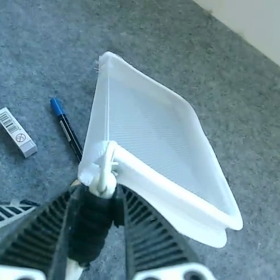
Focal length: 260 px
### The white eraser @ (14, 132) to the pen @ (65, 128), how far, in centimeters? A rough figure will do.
5

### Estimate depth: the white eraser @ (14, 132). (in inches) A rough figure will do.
11

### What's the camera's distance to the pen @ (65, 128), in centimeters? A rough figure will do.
30

